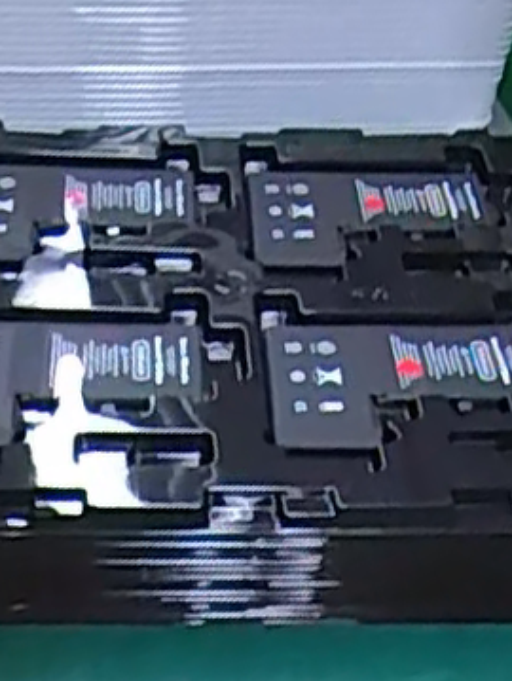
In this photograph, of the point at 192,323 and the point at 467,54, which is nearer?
the point at 192,323

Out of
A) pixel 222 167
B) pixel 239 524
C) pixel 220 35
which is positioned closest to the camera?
pixel 239 524

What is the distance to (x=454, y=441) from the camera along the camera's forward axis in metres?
0.417

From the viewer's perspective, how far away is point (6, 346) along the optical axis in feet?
1.426

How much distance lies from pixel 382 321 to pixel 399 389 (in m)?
0.037

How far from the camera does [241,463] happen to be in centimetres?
39.9

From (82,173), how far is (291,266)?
102 millimetres

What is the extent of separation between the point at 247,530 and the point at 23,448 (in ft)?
0.264

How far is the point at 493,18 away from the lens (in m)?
0.612

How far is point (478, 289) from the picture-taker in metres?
0.478

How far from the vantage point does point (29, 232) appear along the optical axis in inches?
18.96

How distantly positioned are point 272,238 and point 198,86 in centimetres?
15.0

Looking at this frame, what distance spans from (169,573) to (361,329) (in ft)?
0.398

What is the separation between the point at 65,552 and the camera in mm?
390

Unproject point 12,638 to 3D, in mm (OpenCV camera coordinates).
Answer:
(-87, 106, 417)

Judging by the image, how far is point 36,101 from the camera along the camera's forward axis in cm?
60.1

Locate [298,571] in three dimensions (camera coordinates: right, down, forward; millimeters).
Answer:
(15, 80, 411)

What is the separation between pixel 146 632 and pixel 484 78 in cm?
36.4

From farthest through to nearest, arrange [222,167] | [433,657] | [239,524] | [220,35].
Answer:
[220,35], [222,167], [433,657], [239,524]

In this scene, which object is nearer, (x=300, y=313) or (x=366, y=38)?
(x=300, y=313)

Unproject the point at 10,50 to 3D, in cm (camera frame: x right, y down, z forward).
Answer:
(-12.3, -14.5, 58.3)

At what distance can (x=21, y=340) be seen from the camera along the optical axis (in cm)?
43.8

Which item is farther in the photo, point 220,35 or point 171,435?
point 220,35
